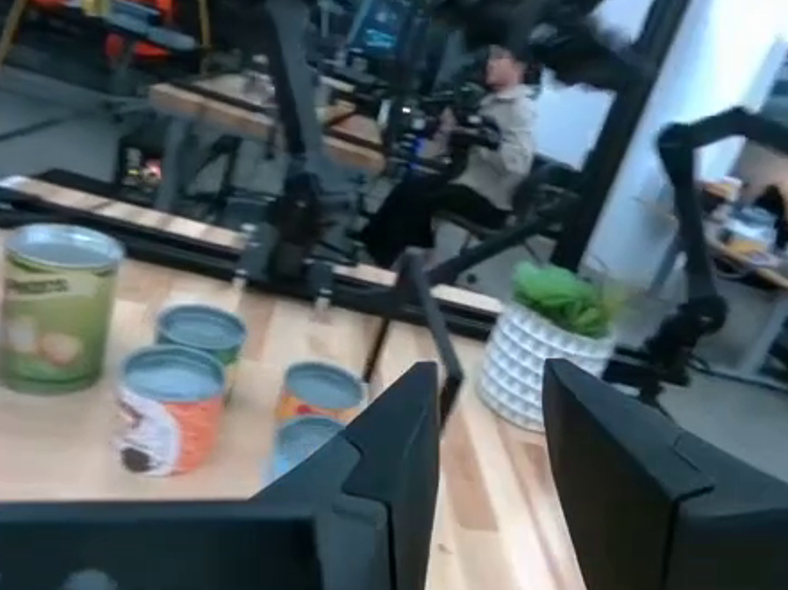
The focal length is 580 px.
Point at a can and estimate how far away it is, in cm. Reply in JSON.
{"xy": [61, 261], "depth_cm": 35.9}
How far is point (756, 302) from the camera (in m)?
4.105
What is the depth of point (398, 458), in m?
0.067
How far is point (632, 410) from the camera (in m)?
0.081
